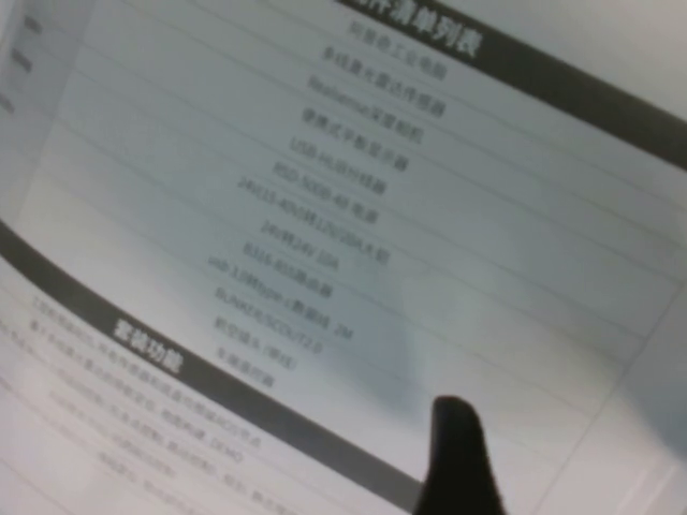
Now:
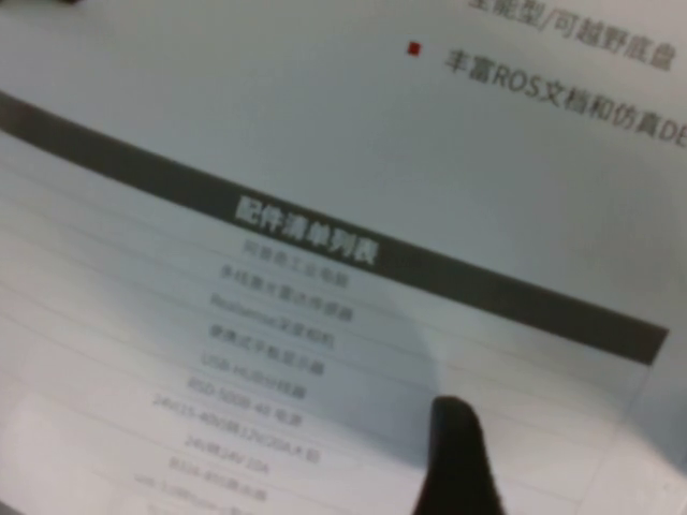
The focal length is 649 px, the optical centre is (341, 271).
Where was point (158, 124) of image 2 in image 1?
out of view
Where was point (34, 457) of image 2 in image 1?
[108, 233]
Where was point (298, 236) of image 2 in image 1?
[403, 17]
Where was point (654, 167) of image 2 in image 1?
out of view
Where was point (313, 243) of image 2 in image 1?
[417, 24]
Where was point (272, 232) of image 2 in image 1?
[376, 11]
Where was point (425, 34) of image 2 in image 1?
out of view
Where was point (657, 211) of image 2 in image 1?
out of view
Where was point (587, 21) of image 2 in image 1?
out of view
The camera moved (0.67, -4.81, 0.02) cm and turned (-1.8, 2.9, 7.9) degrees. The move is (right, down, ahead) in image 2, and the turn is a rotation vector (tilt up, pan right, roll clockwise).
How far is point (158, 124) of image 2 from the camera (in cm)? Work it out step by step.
In image 1: out of view, so can't triangulate
Estimated depth ≈ 13.1 cm
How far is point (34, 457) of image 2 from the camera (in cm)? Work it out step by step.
In image 1: (108, 233)
Lens distortion: small
Without the rotation = (108, 233) rotated by (1.8, -2.9, -7.9) degrees = (65, 247)
Shift in y = 247 − 457 = -210 px
Pixels from centre = 247 − 271 = -24 px
Depth = (focal length × move down − pixels from centre × move ahead) / shift = (649 × (-4.81) − (-24) × 0.02) / (-210) = (-3121.69 − (-0.48)) / (-210) = -3121.21 / (-210) = 14.9 cm
